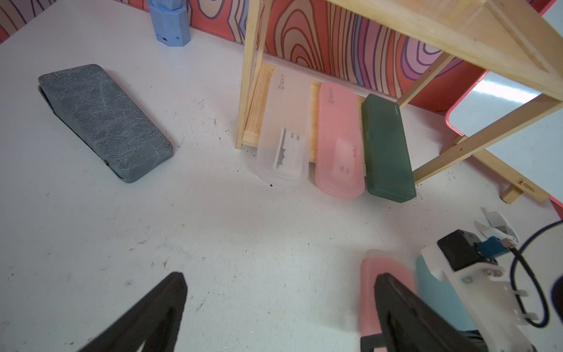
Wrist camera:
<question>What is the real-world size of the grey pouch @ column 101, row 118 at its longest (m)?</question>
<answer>approximately 0.164 meters</answer>
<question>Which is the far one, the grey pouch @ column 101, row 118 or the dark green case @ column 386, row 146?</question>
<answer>the dark green case</answer>
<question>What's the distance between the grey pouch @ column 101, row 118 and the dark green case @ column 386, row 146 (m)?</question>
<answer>approximately 0.407 meters</answer>
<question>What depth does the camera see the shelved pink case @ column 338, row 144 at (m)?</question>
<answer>approximately 0.317 meters</answer>
